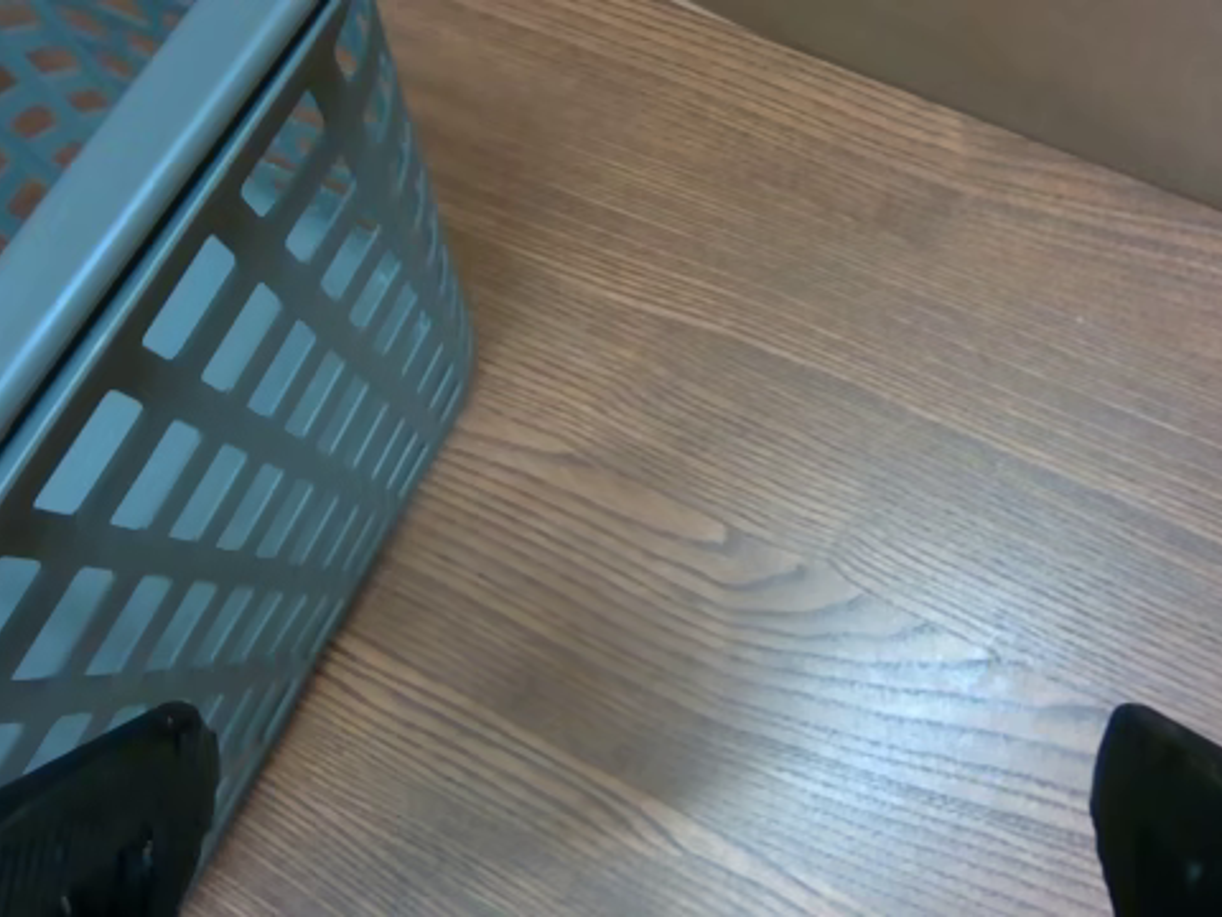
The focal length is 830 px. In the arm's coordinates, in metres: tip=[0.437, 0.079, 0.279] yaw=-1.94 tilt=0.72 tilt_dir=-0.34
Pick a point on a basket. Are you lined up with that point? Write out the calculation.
Basket: pixel (110, 334)
Going straight down, the gripper lands at: (656, 704)
Offset right in the picture ~ -0.086 m
Offset up in the picture ~ 0.061 m
Picture right, in the arm's axes = (cos(yaw), sin(yaw)) = (cos(-1.94), sin(-1.94)) = (-0.361, -0.933)
Picture up, in the arm's axes = (-sin(yaw), cos(yaw)) = (0.933, -0.361)
Move = offset right * picture right + offset up * picture up = -0.086 * (-0.361, -0.933) + 0.061 * (0.933, -0.361) = (0.088, 0.058) m
New position = tip + move = (0.437, 0.079) + (0.088, 0.058) = (0.525, 0.137) m
Distance to move = sqrt(0.088**2 + 0.058**2) = 0.105 m
Lined up (within 0.02 m)? 0.105 >= 0.02, so no
